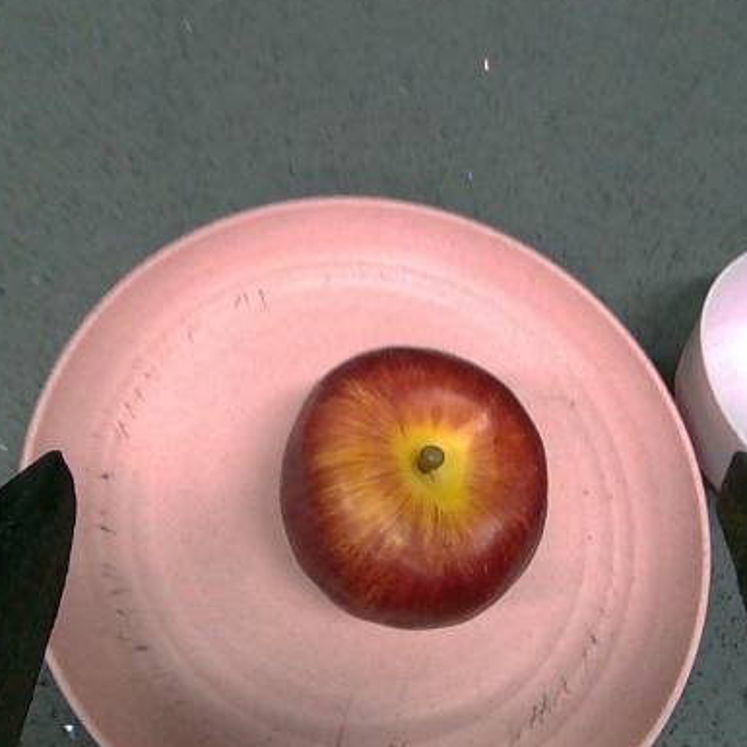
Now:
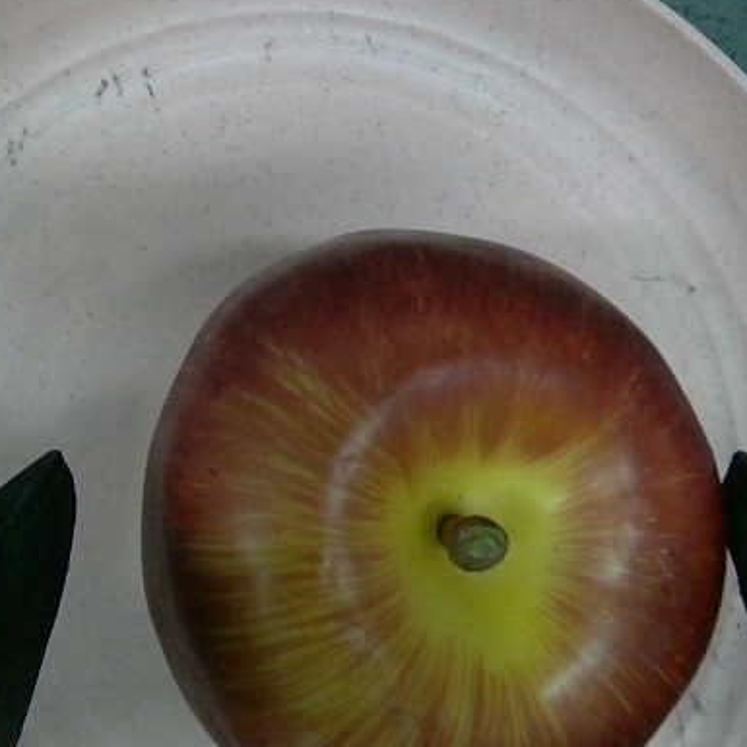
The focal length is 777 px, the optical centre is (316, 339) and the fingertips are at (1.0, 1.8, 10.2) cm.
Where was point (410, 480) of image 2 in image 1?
[404, 433]
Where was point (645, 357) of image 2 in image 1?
[500, 389]
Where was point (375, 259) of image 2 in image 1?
[386, 351]
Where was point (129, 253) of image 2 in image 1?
[253, 384]
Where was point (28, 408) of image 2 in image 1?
[199, 467]
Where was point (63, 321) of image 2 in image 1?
[217, 420]
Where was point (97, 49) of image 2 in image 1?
[236, 281]
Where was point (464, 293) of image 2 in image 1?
[422, 361]
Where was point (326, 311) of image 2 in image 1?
[367, 368]
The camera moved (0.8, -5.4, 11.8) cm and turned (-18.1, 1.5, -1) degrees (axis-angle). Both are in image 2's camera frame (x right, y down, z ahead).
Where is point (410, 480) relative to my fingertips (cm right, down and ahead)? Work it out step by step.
In image 1: (404, 433)
Lens distortion: small
Without the rotation = (404, 433) rotated by (18.1, -1.5, 1) degrees = (385, 187)
Disparity in y = 187 - 480 = -293 px
Pixels from centre = 187 - 339 = -152 px
Depth = (focal length * move down - pixels from centre * move ahead) / disparity = (777 * (-5.4) - (-152) * 11.8) / (-293) = (-4195.8 - (-1793.6)) / (-293) = -2402.2 / (-293) = 8.2 cm
Right of the camera = (x - centre x) * depth / focal length = (410 - 316) * 8.2 / 777 = 1.0 cm
Down from the camera = (y - centre y) * depth / focal length = (480 - 339) * 8.2 / 777 = 1.5 cm
From the fingertips = (right, down, depth) - fingertips = (1.0, 1.5, 8.2) - (1.0, 1.8, 10.2) = (0.0, -0.3, -2.0) cm
Is that point where the fingertips would close? maybe
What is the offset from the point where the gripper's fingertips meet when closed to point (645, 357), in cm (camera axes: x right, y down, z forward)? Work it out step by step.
In image 1: (500, 389)
Lens distortion: small
Without the rotation = (500, 389) rotated by (18.1, -1.5, 1) degrees = (485, 143)
Disparity in y = 143 - 357 = -214 px
Pixels from centre = 143 - 339 = -196 px
Depth = (focal length * move down - pixels from centre * move ahead) / disparity = (777 * (-5.4) - (-196) * 11.8) / (-214) = (-4195.8 - (-2312.8)) / (-214) = -1883 / (-214) = 8.8 cm
Right of the camera = (x - centre x) * depth / focal length = (645 - 316) * 8.8 / 777 = 3.7 cm
Down from the camera = (y - centre y) * depth / focal length = (357 - 339) * 8.8 / 777 = 0.2 cm
From the fingertips = (right, down, depth) - fingertips = (3.7, 0.2, 8.8) - (1.0, 1.8, 10.2) = (2.7, -1.6, -1.4) cm
Is that point where the fingertips would close? no
